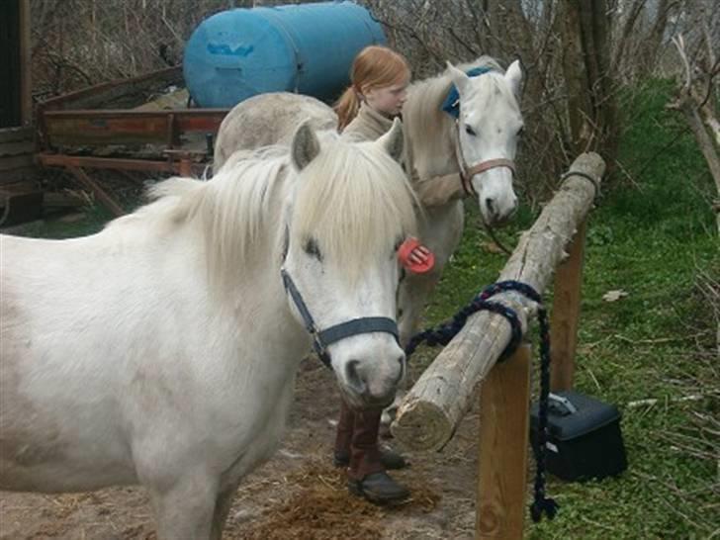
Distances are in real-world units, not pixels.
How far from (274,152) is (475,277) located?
4331 millimetres

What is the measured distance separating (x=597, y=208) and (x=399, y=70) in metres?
4.34

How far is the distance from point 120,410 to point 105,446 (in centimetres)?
11

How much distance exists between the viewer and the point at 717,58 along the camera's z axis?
17.5ft

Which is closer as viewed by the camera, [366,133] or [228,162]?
[228,162]

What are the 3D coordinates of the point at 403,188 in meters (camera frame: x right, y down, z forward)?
(0.11, -0.21, 2.62)

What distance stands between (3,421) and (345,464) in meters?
1.99

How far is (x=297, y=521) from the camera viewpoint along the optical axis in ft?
13.1

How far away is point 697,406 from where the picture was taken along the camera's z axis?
14.3ft

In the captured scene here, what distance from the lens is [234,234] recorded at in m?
2.78

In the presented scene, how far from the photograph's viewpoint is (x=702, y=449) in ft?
13.1

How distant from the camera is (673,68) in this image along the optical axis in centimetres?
1055

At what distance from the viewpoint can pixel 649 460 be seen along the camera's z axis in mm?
4211

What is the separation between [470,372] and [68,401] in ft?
3.58

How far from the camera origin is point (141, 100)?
9648 millimetres

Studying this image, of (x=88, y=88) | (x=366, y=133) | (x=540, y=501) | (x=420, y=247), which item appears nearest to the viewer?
(x=420, y=247)

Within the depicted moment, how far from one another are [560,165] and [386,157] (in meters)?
5.68

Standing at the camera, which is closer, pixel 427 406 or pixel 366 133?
pixel 427 406

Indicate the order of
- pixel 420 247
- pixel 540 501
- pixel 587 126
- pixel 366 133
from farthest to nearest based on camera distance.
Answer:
1. pixel 587 126
2. pixel 366 133
3. pixel 540 501
4. pixel 420 247

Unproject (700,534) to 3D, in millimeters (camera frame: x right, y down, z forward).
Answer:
(1143, 888, 3469)

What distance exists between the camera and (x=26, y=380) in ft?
8.92

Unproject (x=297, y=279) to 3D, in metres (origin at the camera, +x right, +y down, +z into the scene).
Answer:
(-0.16, 0.02, 2.56)

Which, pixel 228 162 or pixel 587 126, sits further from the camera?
pixel 587 126
